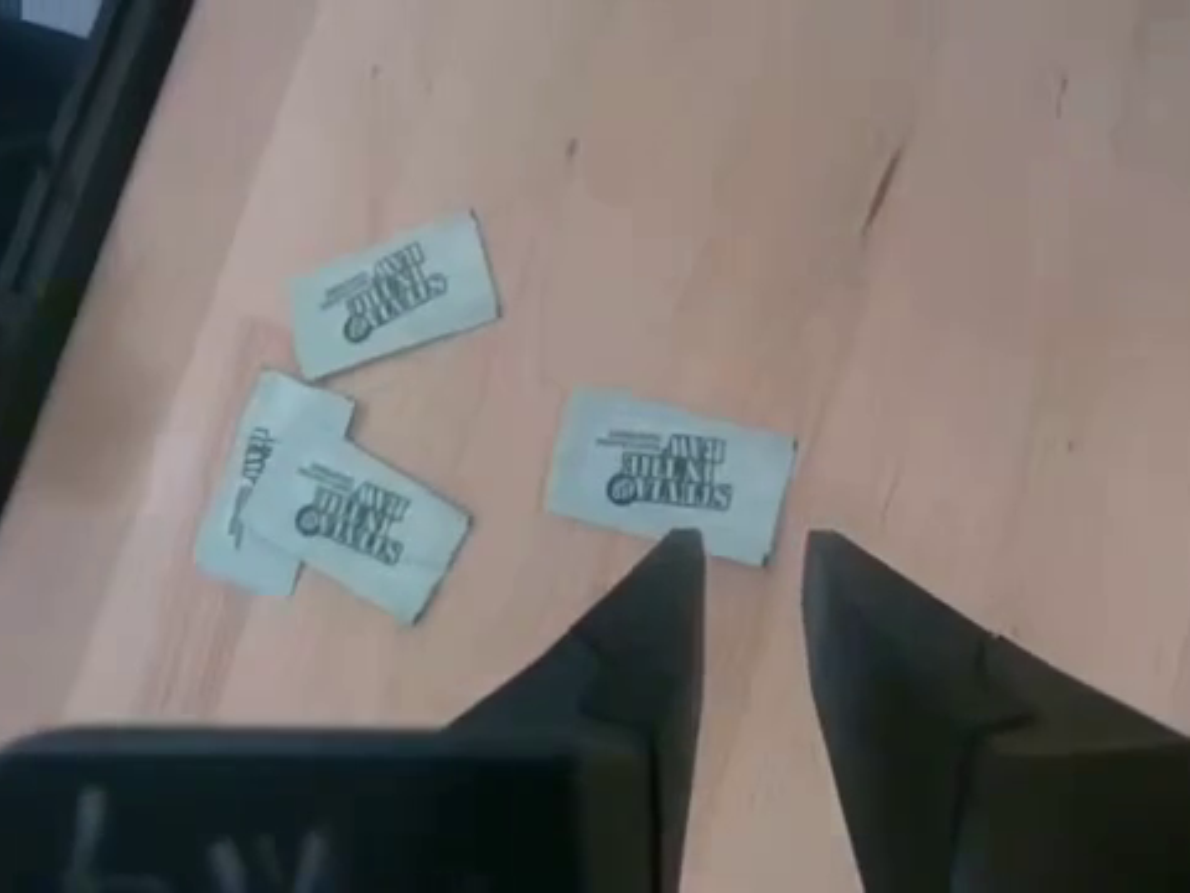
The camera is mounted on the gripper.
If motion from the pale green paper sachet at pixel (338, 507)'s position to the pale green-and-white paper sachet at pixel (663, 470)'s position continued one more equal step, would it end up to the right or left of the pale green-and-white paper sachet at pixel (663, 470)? right
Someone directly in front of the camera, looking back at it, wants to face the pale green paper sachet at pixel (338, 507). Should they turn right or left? right
